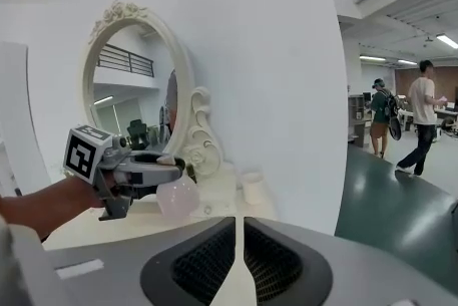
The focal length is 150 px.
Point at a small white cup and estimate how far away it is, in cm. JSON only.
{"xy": [255, 188], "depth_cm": 54.7}
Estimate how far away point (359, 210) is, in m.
1.245
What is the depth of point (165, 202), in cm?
23.6
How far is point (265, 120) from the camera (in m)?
0.566
